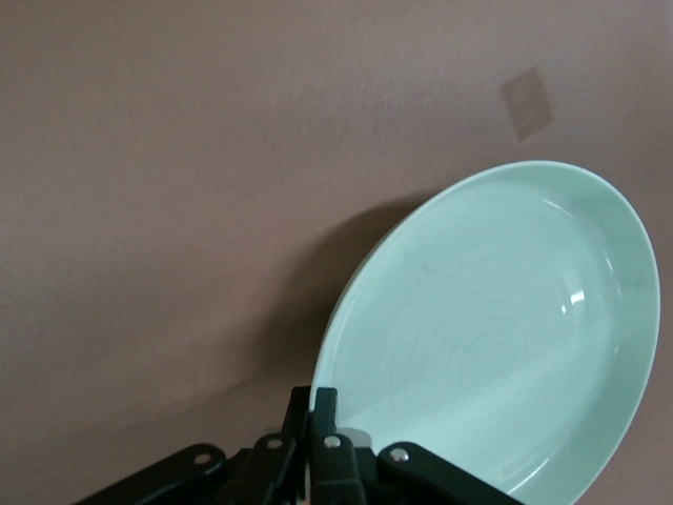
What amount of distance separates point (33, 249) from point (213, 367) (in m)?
0.083

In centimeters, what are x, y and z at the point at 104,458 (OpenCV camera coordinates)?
(-9.9, 8.4, 17.0)

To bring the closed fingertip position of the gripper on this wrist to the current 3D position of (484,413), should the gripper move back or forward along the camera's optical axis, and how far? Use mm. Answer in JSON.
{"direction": "forward", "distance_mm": 31}

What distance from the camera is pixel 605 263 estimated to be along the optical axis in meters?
0.202

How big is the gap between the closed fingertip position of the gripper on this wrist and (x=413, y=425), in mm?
47

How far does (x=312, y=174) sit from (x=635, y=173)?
18.9 cm

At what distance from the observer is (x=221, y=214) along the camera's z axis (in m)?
0.169

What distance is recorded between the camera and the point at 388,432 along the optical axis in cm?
17.5

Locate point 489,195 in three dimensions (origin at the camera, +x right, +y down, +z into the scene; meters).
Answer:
(0.063, -0.026, 0.171)

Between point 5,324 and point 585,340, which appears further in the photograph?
point 585,340

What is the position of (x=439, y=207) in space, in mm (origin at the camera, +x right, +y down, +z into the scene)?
(40, -20, 164)

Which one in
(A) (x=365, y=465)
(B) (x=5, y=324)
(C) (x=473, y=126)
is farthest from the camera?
(C) (x=473, y=126)

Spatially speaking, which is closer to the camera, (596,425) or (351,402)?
(351,402)

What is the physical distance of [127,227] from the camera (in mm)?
160

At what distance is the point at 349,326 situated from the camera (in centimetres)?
15.9

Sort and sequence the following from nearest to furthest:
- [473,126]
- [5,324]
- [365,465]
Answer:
[365,465], [5,324], [473,126]

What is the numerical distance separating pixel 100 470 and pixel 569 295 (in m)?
0.229

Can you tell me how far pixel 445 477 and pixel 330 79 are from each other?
0.502ft

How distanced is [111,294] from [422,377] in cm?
13.3

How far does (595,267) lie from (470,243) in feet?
0.257

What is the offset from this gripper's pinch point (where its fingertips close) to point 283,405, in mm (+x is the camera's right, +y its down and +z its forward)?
(-16, 7, 25)

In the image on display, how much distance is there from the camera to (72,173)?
15.1 cm

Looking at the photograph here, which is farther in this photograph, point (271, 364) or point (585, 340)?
point (585, 340)

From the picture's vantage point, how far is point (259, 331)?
0.594 feet

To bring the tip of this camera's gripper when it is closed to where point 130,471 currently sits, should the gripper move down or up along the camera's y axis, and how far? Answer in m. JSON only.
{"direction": "down", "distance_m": 0.030}

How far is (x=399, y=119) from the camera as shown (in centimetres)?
18.6

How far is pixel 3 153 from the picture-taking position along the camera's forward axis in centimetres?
14.5
